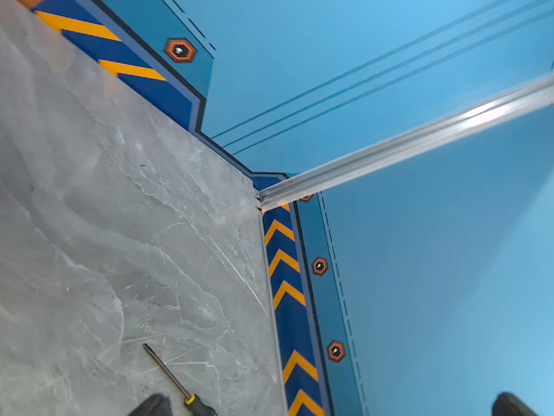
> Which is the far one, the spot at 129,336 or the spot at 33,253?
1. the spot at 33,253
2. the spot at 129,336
2
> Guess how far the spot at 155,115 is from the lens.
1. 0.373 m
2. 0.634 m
2
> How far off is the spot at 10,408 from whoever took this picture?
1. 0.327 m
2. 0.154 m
1
